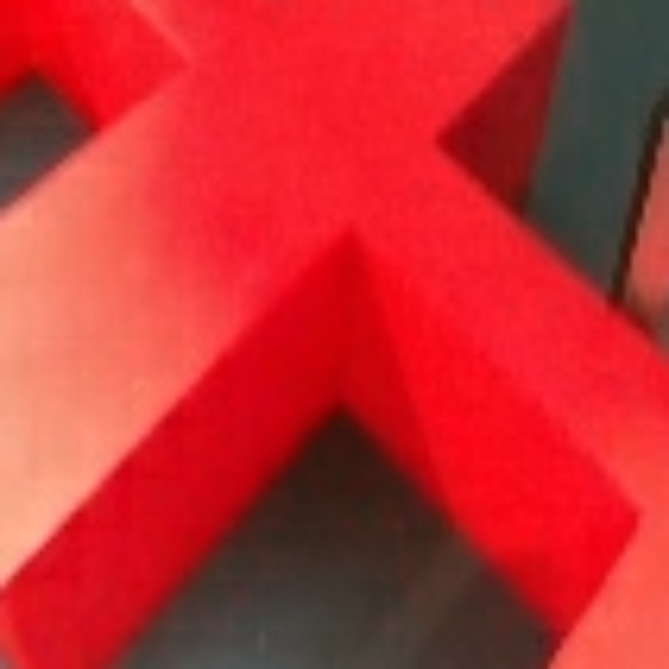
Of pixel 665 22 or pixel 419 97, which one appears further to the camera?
pixel 665 22

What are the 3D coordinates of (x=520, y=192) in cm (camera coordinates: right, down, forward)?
(3.1, -1.8, 16.3)

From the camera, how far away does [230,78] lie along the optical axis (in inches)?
5.16

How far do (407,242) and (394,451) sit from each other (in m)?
0.028

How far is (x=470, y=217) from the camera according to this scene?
0.401 feet

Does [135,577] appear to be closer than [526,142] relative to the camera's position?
Yes

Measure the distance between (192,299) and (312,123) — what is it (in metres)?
0.026

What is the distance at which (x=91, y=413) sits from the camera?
10.7 centimetres

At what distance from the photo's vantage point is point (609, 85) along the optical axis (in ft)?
0.584

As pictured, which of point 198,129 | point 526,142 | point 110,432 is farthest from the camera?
point 526,142

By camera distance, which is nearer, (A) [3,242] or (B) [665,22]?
(A) [3,242]

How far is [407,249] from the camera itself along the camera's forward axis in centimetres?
12.0

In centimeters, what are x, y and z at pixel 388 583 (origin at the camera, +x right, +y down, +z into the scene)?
(0.7, 2.5, 13.2)

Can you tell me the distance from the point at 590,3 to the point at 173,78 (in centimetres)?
9.3

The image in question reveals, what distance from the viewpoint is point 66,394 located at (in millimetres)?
108

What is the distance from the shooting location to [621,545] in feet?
0.362

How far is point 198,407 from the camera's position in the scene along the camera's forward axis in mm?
113

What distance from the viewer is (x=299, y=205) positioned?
12.2 cm

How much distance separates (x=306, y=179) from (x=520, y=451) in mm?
36

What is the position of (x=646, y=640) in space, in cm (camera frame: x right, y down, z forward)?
(3.2, 2.3, 9.8)

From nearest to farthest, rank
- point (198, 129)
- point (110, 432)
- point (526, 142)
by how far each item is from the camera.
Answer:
point (110, 432), point (198, 129), point (526, 142)

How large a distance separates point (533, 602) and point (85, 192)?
2.76 inches

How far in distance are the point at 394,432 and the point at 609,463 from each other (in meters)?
0.037
